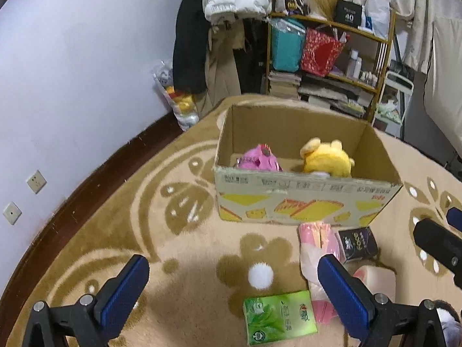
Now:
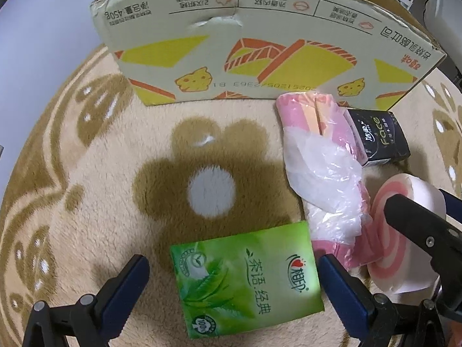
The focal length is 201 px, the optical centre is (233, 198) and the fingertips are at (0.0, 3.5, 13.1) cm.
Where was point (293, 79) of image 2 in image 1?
[309, 215]
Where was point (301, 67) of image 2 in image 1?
[313, 210]
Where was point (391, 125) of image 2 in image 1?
[366, 236]
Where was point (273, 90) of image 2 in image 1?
[297, 221]
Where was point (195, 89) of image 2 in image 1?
[255, 217]
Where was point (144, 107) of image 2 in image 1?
[221, 220]
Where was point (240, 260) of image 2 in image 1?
[278, 305]
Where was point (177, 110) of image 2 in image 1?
[242, 227]
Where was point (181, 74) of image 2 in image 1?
[250, 209]
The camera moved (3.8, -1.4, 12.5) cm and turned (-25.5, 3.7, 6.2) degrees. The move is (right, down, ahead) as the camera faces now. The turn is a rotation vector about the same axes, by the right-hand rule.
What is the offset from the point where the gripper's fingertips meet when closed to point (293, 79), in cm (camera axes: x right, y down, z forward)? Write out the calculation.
Match in image 1: (309, 215)
Lens distortion: too large to triangulate
Depth ~ 12.5 cm
Right of the camera ~ 4.4 cm
Down from the camera ~ -8.8 cm
From the fingertips = (right, down, depth) - fingertips = (4.4, -8.8, 12.5) - (0.0, 3.5, 13.1) = (4.4, -12.3, -0.6) cm
Between the fingers? no
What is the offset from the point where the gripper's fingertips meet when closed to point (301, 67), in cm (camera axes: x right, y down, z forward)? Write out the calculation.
Match in image 1: (313, 210)
Lens distortion: too large to triangulate
Depth ~ 11.2 cm
Right of the camera ~ 4.7 cm
Down from the camera ~ -9.1 cm
From the fingertips = (right, down, depth) - fingertips = (4.7, -9.1, 11.2) - (0.0, 3.5, 13.1) = (4.7, -12.6, -1.9) cm
Between the fingers? no
